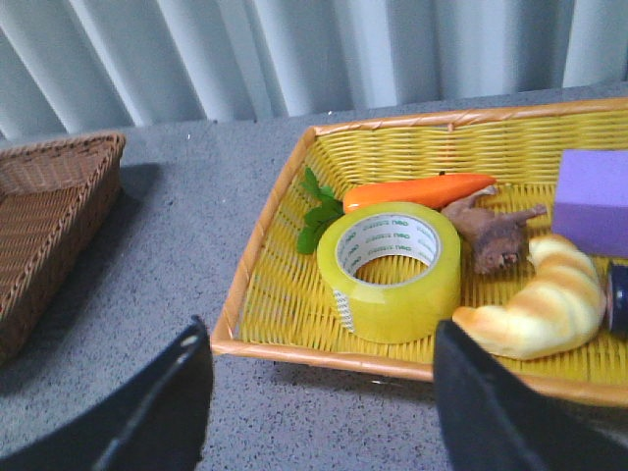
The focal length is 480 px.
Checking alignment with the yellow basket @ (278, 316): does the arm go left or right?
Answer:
left
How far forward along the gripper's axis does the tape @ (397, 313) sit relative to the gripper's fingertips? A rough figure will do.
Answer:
approximately 195 mm
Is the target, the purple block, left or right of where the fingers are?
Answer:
right
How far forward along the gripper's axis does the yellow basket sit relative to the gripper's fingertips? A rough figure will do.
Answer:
approximately 232 mm
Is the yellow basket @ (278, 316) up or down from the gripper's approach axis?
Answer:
down
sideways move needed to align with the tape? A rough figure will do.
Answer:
right: 58 mm
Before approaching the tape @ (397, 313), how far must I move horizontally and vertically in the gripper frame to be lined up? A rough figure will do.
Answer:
right: 58 mm, down: 106 mm
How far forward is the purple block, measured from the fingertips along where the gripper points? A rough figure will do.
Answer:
approximately 238 mm
